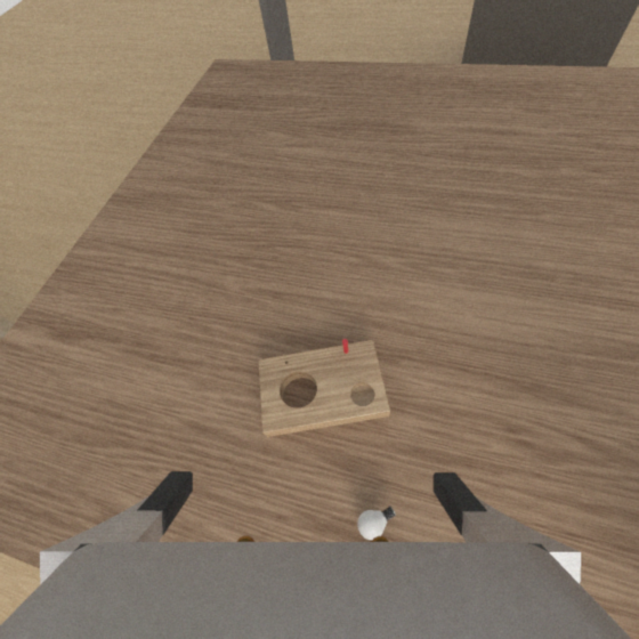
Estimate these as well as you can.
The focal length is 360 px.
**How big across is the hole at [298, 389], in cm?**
about 4.7 cm

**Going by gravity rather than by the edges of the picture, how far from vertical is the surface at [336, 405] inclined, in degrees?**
about 90°

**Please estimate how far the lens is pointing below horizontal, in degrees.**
about 59°

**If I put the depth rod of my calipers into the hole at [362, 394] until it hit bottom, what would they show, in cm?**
about 1.1 cm

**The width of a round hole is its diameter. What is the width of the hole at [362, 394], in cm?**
about 3.0 cm

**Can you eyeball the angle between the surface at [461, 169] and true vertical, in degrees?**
about 90°

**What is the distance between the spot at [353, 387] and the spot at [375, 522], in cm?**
about 14.5 cm

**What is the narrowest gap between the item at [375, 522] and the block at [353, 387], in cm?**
about 9.5 cm

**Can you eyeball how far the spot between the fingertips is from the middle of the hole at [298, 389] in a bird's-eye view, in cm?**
about 14.4 cm

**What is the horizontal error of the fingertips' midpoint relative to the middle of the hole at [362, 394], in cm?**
about 12.7 cm

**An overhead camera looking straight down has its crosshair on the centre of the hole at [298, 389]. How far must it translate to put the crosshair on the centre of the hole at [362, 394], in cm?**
about 7.9 cm

